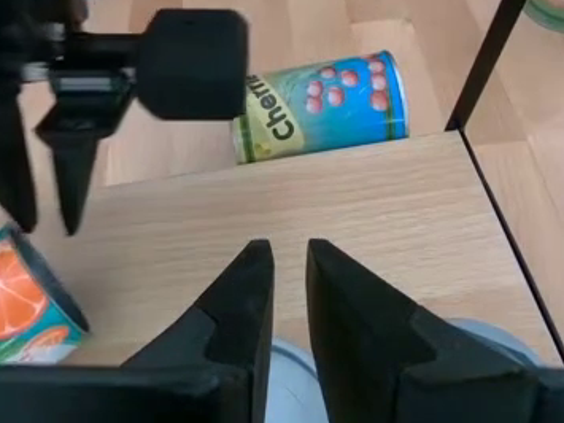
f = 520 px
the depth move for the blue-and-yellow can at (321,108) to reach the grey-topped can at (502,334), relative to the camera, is closer
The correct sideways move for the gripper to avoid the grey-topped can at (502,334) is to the left.
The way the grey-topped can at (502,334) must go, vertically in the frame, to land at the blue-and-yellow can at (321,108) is up.
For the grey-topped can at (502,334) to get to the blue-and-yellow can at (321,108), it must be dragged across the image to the left.
